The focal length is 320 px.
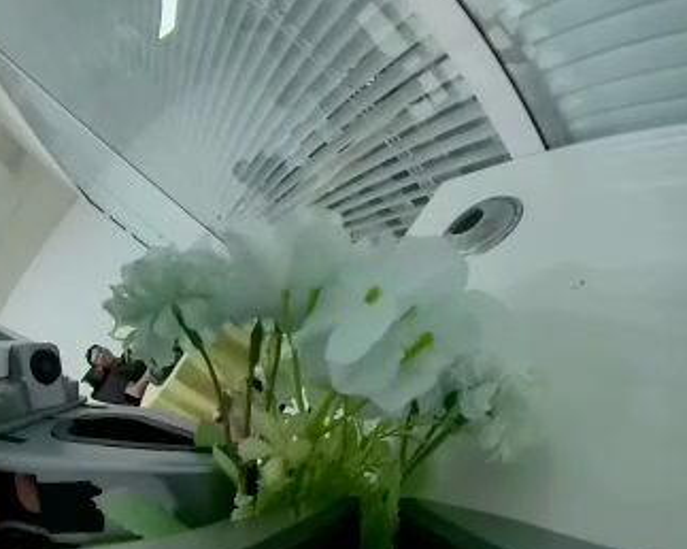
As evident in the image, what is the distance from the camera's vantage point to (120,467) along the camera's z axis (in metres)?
0.079

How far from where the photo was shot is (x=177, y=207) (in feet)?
3.859

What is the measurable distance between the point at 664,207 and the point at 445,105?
238mm

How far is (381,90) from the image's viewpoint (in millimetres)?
339

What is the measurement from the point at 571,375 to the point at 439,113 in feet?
0.992

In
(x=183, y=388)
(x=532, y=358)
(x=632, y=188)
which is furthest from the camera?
(x=183, y=388)

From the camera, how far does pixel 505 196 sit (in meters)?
0.227

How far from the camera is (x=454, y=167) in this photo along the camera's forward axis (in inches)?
14.42

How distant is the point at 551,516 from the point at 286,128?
53.4 cm

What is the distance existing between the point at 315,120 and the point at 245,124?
0.527ft

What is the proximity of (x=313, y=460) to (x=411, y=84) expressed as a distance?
1.133 feet

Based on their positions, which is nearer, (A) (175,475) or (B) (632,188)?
(A) (175,475)

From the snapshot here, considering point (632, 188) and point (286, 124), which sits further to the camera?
point (286, 124)

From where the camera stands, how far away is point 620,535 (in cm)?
5.1

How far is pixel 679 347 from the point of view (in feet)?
0.245

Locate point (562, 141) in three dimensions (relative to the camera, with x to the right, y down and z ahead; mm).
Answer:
(184, -125, 242)

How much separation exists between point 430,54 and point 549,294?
0.831ft

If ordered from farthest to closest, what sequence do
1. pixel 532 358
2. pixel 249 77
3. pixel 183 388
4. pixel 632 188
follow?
pixel 183 388, pixel 249 77, pixel 632 188, pixel 532 358

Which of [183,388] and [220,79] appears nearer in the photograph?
[220,79]

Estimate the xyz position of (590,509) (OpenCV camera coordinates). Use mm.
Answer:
(74, 67, 62)

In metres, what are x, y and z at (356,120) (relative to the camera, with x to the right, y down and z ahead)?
(0.013, -0.192, 0.396)

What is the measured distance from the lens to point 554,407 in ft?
0.317

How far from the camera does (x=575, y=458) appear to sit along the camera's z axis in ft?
0.254
